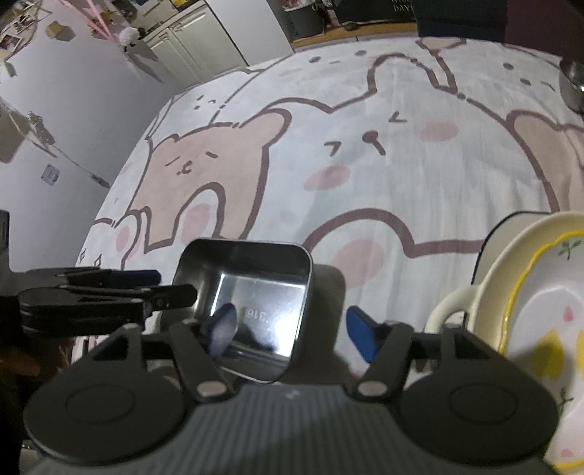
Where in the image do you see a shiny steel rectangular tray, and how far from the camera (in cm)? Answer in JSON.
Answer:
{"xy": [248, 292], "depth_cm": 25.9}

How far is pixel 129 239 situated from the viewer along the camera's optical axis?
0.397 meters

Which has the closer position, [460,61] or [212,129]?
[460,61]

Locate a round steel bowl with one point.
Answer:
(571, 84)

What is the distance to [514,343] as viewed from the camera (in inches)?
5.63

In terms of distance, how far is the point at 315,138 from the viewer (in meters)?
0.317

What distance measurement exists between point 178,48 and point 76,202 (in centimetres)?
204.8

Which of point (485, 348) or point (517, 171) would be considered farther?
point (517, 171)

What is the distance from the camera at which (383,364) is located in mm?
65

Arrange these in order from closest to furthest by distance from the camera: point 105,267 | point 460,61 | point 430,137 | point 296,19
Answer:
point 430,137, point 460,61, point 105,267, point 296,19

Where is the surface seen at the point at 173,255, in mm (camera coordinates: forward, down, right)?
(332, 8, -155)

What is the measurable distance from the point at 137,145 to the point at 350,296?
2.086 ft

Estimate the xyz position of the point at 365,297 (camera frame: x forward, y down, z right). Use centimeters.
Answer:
(21.5, 4.0, 6.0)

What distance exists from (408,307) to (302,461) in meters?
0.185

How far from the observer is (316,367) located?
206mm

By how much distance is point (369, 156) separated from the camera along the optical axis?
0.899 ft

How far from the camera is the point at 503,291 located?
0.411 ft

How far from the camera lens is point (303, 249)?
0.198m

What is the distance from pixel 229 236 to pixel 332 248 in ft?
0.402
